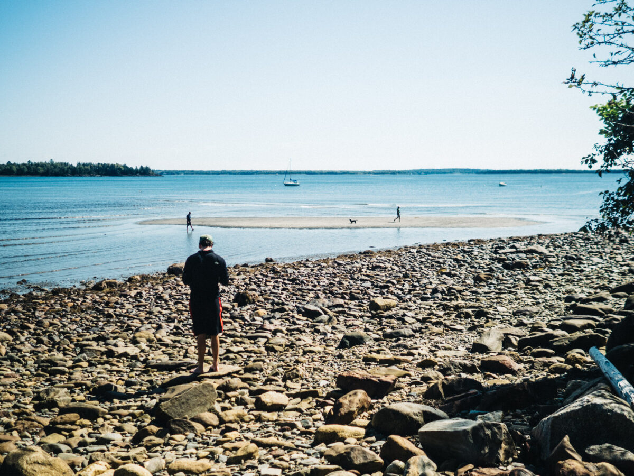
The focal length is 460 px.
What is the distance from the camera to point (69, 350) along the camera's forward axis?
9891 millimetres

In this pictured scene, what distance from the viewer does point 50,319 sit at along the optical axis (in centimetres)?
1287

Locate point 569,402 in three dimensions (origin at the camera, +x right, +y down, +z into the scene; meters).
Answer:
(3.02, 1.97, 5.45)

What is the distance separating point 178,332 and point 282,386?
4667 mm

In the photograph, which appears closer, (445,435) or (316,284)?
(445,435)

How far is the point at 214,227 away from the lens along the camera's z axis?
1619 inches

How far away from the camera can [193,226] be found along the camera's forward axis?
41.8 metres

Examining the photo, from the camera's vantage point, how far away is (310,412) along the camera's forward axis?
6531 mm

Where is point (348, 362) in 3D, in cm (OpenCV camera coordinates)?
(60, 237, 870)

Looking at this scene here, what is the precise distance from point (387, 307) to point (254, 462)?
8.23 m

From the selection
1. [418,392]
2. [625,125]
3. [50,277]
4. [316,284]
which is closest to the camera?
[625,125]

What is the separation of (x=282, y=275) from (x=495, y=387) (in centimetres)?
1298

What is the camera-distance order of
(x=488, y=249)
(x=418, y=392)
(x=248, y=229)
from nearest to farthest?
(x=418, y=392) < (x=488, y=249) < (x=248, y=229)

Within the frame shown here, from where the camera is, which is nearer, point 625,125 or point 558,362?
point 625,125

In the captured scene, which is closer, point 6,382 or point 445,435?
point 445,435

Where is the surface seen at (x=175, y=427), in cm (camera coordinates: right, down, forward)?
(-186, 249, 600)

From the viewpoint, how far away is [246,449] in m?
5.36

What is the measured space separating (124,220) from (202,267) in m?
42.3

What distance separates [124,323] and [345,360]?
6.68 m

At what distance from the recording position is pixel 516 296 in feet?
46.0

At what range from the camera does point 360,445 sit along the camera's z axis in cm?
541

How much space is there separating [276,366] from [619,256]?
20.3 metres

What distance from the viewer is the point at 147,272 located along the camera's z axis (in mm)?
21609
